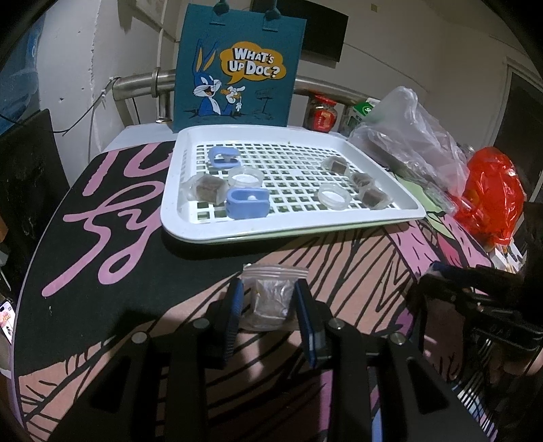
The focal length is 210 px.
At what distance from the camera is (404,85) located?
1457 mm

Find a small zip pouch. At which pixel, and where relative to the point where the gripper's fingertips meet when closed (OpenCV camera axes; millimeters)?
[271,299], offset (2, 4, -20)

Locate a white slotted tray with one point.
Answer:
(291,224)

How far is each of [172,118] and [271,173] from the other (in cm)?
37.3

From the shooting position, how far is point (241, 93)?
0.377 m

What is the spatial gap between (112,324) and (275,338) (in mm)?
119

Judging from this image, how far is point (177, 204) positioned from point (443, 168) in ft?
1.697

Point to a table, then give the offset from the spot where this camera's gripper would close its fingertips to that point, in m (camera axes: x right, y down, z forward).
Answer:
(112, 245), offset (-0.146, -0.020, 0.023)

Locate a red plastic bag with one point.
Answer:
(489, 193)

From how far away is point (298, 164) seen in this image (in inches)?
11.82

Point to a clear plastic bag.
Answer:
(407,135)

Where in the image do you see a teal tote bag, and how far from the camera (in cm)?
(237, 64), 33.1 cm

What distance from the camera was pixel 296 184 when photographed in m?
0.253

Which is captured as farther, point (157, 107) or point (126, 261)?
point (157, 107)

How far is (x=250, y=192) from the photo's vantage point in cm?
19.3

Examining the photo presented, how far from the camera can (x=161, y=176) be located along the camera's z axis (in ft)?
0.798

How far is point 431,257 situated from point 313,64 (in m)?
1.708

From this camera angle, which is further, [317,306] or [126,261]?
[126,261]

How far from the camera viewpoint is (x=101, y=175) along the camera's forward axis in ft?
0.748

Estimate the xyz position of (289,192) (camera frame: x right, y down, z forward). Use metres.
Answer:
(0.024, -0.043, 0.238)

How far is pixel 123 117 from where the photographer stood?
0.417m

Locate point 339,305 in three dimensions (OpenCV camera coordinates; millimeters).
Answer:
(57, 61, 154)

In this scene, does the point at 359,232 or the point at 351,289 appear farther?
the point at 359,232
